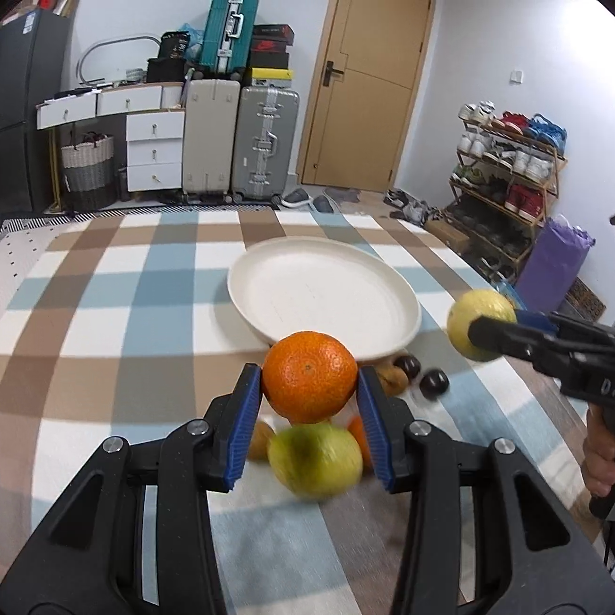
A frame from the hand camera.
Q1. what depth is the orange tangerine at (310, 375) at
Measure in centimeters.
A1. roughly 11.0cm

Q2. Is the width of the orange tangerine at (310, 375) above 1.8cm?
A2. yep

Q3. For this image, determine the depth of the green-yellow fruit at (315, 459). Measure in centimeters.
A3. roughly 14.3cm

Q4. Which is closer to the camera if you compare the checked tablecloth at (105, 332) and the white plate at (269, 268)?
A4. the checked tablecloth

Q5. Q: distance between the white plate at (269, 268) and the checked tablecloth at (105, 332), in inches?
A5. roughly 8.4in

